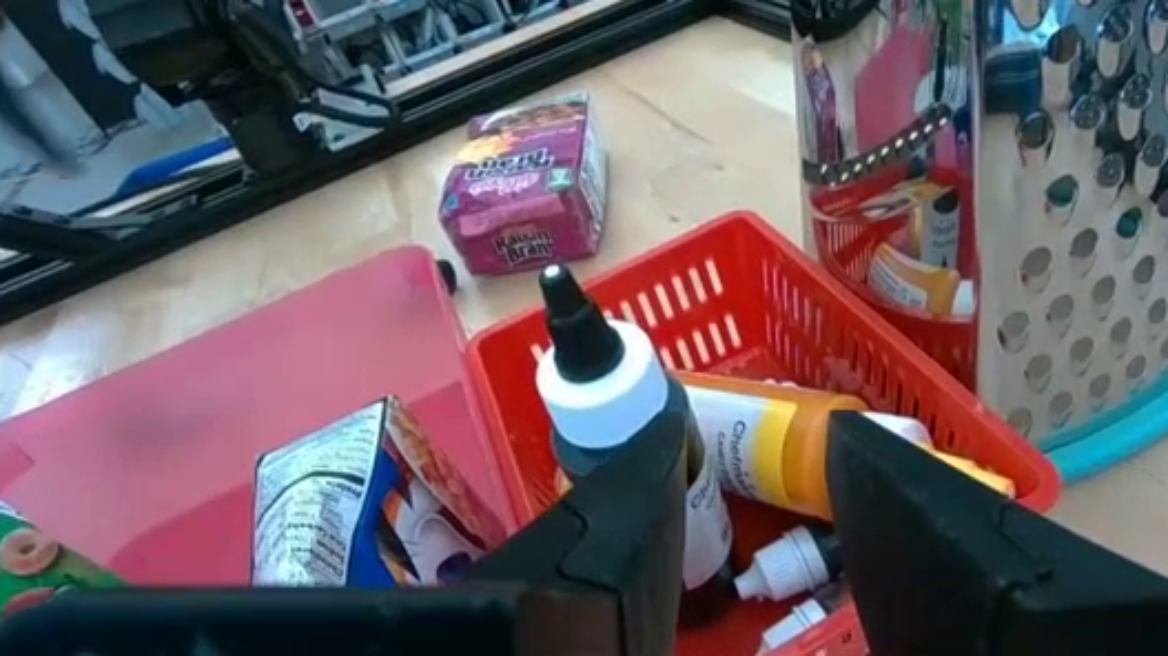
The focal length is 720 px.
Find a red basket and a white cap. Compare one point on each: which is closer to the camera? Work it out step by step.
Red basket: at (741, 309), depth ~ 27.0 cm
White cap: at (785, 570), depth ~ 19.6 cm
Depths: 19.6 < 27.0
Closer to the camera: white cap
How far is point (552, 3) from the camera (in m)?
2.049
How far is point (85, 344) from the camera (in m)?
0.436
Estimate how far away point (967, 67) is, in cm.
14.8
